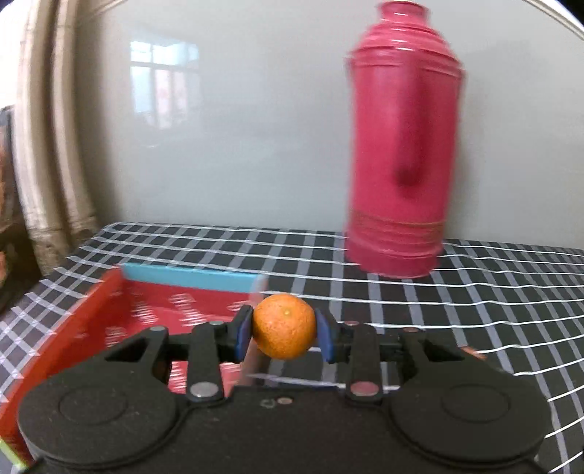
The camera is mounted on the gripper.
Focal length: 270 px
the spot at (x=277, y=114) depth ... 40.4 cm
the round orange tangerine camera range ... 12.0 cm
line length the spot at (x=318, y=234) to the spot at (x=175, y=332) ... 27.8 cm
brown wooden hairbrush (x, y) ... not in frame
